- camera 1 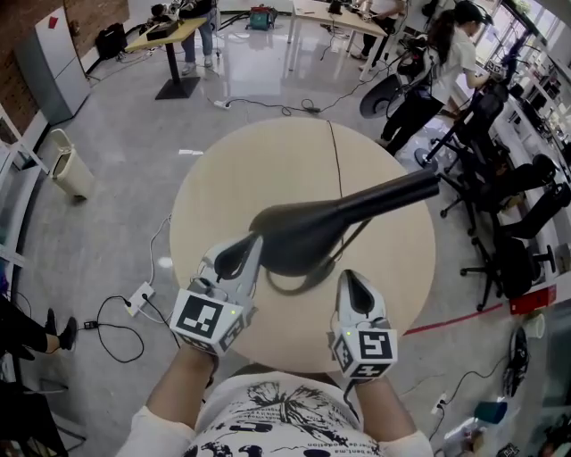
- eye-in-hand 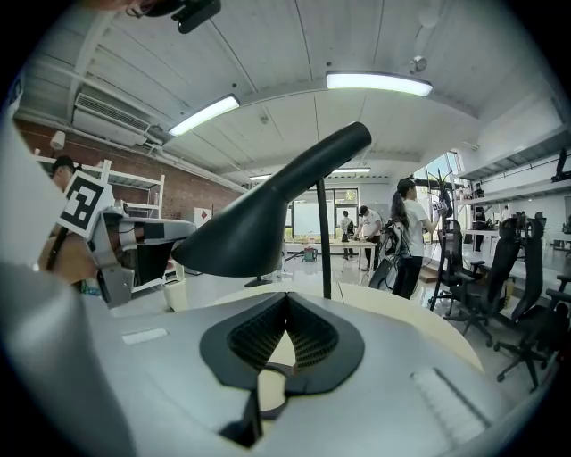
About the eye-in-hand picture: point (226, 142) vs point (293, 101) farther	point (226, 142)
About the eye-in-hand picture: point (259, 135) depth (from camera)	213cm
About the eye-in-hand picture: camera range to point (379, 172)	343cm
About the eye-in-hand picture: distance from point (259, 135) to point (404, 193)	238cm
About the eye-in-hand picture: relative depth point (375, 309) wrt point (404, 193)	-61cm
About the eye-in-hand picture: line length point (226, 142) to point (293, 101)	153cm
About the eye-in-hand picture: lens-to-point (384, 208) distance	369cm
